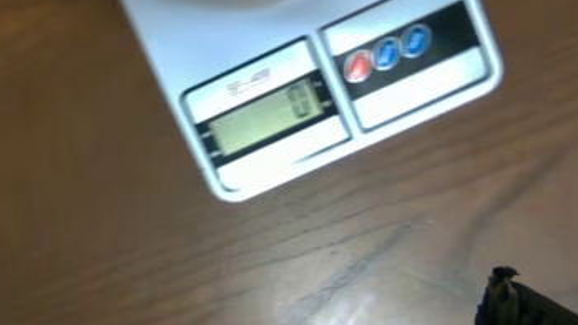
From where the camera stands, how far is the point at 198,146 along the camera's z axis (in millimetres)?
261

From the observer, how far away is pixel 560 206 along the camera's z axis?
0.290m

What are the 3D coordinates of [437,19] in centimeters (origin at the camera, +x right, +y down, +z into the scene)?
(6.9, -6.7, 25.7)

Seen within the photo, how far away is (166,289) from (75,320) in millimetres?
54

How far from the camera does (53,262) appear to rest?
283 mm

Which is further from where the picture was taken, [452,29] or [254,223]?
[254,223]

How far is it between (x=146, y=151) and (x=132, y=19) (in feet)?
0.229

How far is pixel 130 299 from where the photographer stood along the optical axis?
0.287 metres

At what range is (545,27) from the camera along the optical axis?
27.9cm

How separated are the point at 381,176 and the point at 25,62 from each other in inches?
7.70

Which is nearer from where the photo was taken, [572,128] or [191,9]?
[191,9]

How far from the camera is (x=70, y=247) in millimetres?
283

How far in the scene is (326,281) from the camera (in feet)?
0.952

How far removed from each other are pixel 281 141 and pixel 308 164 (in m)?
0.018

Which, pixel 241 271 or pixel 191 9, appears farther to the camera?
pixel 241 271

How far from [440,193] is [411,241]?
1.14 inches

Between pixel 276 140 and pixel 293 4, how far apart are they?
0.065 metres

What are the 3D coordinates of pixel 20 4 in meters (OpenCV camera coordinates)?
(-0.142, -0.083, 0.265)

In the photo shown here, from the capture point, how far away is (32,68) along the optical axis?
0.270 m

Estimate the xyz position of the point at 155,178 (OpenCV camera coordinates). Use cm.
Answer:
(-7.1, 0.8, 28.0)

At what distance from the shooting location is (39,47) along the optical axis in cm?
26.9
